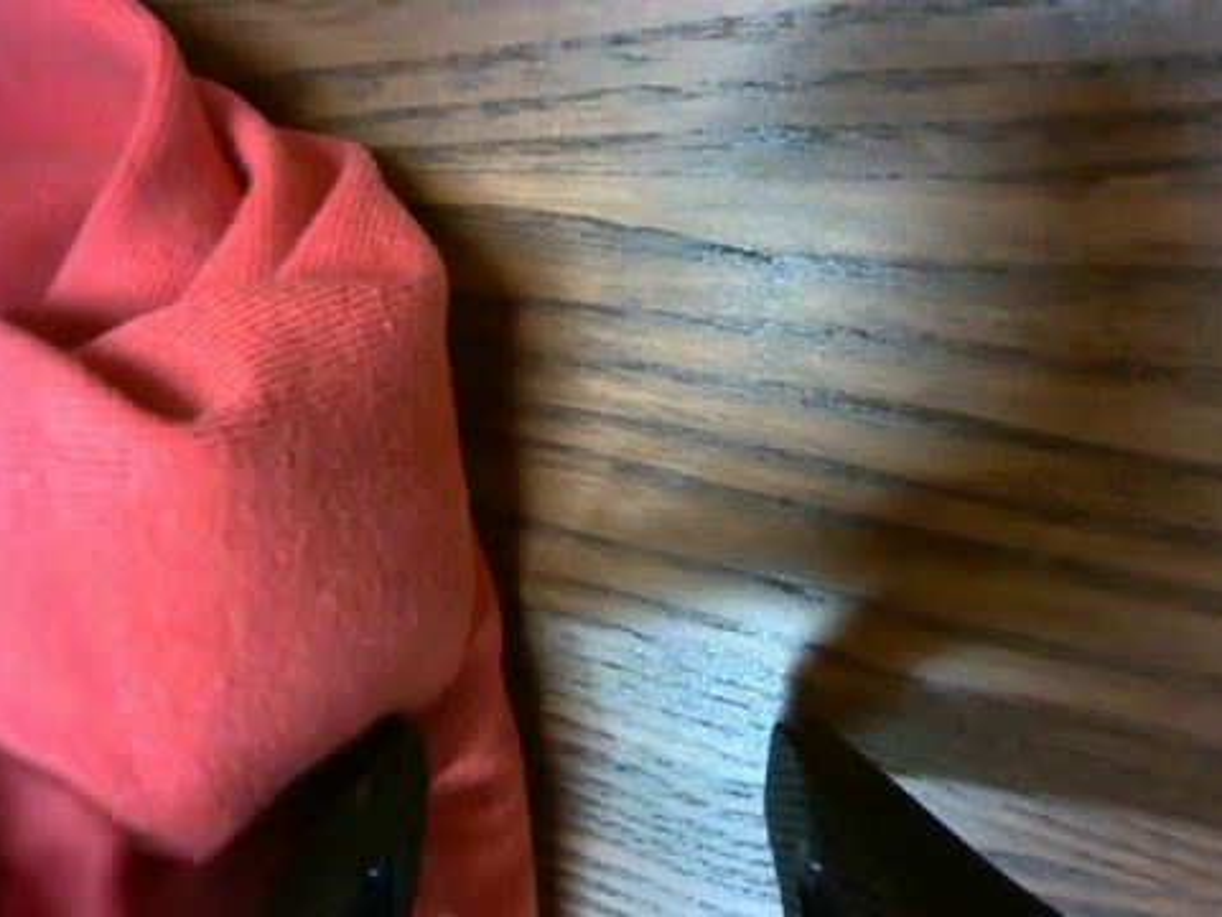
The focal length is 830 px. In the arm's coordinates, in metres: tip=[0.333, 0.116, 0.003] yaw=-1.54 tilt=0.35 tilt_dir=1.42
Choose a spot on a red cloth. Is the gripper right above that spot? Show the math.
Red cloth: pixel (133, 564)
Where the gripper would land: (628, 690)
Error right in the image ≈ -0.035 m
Error up in the image ≈ 0.031 m
Image right, in the arm's axes = (cos(yaw), sin(yaw)) = (cos(-1.54), sin(-1.54)) = (0.031, -1.000)
Image up, in the arm's axes = (-sin(yaw), cos(yaw)) = (1.000, 0.031)
Move = error right * image right + error up * image up = -0.035 * (0.031, -1.000) + 0.031 * (1.000, 0.031) = (0.030, 0.036) m
Goal = tip + move = (0.333, 0.116) + (0.030, 0.036) = (0.363, 0.152) m
Distance to move = sqrt(0.030^2 + 0.036^2) = 0.047 m
Lined up (within 0.02 m)? 0.047 >= 0.02, so no
